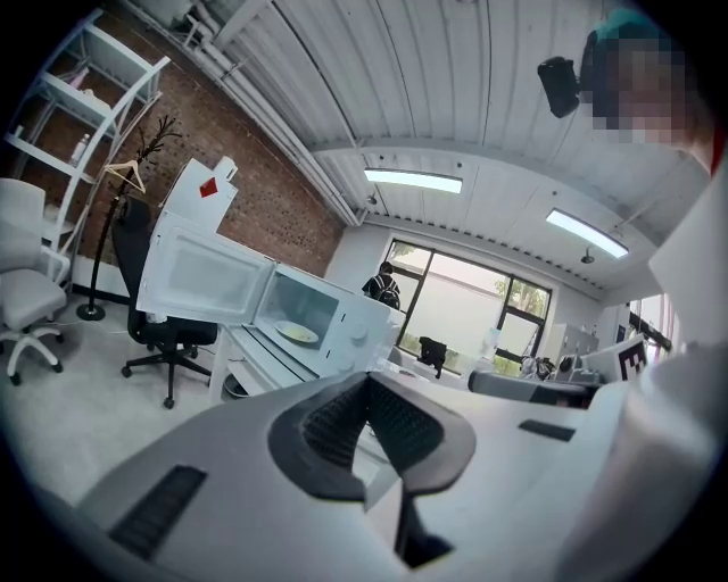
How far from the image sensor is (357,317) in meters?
0.35

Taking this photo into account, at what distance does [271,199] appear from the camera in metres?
1.91

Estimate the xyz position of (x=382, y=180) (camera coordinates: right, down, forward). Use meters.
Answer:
(0.176, -1.205, 1.761)

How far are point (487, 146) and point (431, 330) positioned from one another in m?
2.68

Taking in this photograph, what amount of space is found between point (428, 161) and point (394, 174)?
1.619ft

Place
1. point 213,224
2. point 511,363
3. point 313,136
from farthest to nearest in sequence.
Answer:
1. point 511,363
2. point 313,136
3. point 213,224

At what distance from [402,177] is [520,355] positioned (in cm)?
338.6

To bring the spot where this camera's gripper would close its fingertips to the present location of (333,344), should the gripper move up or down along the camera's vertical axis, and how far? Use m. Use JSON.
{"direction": "down", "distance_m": 0.077}

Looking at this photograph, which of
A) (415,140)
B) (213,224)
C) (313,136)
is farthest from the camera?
(313,136)

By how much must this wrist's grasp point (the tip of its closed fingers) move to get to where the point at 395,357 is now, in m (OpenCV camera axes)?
(0.185, 0.442, 1.010)

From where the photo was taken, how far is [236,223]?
1.62 m

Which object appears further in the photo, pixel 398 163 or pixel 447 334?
pixel 447 334

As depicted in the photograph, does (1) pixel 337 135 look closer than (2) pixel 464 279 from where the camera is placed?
Yes

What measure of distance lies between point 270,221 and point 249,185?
523 mm

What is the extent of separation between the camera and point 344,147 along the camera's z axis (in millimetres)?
1685

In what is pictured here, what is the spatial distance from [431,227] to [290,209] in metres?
2.33

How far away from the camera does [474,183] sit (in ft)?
5.41

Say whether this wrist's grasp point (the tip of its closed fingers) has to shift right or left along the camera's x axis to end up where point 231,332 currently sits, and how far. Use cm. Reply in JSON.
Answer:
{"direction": "left", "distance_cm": 40.5}

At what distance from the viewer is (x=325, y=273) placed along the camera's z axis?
3.41 meters

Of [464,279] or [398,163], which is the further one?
[464,279]

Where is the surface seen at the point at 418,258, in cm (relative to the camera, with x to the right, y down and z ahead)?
(94.0, -50.8, 307.6)

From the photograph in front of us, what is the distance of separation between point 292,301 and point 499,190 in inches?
93.08

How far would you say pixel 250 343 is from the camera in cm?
41.0

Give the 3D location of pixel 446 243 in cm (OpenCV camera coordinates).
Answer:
(139.2, -74.2, 280.9)

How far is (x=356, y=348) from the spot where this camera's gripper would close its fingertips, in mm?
243

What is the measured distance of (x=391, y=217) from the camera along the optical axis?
311.8 cm

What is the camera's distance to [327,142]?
1806 millimetres
